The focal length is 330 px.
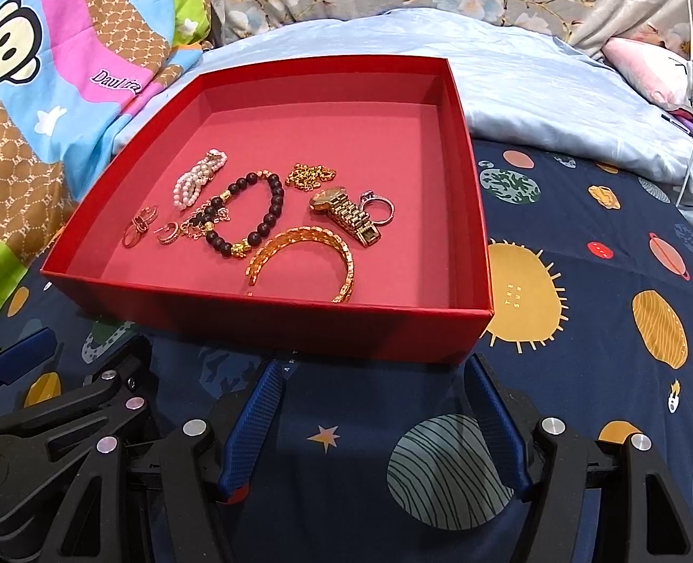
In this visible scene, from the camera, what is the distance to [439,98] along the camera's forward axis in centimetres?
25.0

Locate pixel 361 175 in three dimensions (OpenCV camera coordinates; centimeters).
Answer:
(0.9, -7.1, 21.1)

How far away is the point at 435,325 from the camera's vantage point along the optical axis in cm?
10.4

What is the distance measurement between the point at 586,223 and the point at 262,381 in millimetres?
236

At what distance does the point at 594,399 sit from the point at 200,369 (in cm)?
18.5

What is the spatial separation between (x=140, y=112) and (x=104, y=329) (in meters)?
0.38

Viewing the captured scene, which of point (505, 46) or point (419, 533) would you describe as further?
point (505, 46)

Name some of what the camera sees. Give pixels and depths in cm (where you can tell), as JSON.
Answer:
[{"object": "pale blue blanket", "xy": [555, 82], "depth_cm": 39.4}, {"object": "red open box", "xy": [276, 325], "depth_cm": 12.1}, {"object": "gold watch", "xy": [345, 212], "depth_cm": 17.8}, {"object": "planet-print sheet", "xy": [608, 294], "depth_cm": 14.7}, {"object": "white cable", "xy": [689, 56]}, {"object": "gold bangle", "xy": [317, 246]}]

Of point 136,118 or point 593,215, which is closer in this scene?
point 593,215

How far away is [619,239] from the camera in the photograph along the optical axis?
178 mm

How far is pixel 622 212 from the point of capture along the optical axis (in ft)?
0.66

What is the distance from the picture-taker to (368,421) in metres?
0.12

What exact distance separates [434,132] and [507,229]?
10.4cm

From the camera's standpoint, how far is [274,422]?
0.12 meters

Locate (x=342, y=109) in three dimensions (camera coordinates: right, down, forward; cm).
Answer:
(-0.6, -15.5, 26.6)

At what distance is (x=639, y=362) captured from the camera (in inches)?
4.58

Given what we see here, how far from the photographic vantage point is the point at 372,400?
0.13m

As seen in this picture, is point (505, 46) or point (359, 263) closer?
point (359, 263)
